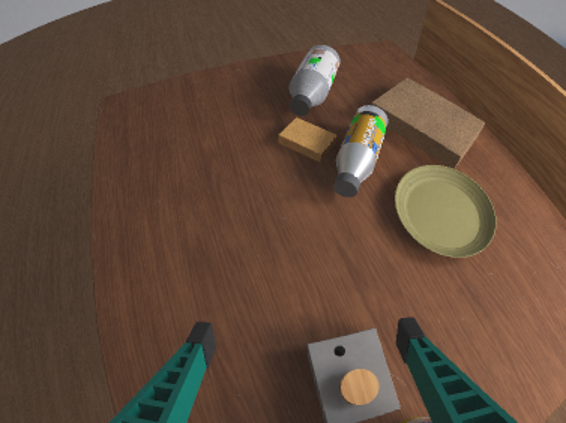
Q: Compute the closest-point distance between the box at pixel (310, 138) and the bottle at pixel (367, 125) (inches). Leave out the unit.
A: 0.6
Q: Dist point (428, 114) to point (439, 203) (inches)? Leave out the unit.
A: 6.0
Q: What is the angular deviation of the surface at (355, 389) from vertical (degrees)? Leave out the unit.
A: 90
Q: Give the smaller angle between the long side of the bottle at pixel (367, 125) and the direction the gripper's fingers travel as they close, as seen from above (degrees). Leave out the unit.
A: 68
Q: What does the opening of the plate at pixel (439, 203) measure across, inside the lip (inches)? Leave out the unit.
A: 5.5
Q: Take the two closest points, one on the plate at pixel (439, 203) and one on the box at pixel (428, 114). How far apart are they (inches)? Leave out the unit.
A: 0.5
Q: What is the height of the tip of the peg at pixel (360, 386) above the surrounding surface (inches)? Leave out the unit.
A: 0.4
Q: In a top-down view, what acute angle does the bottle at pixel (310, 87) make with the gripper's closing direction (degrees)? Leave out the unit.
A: 73
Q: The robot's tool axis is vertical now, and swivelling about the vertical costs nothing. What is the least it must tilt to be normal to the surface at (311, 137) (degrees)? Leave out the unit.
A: 0
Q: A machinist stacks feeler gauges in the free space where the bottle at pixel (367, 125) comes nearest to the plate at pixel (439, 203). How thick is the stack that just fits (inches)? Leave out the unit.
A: 1.4
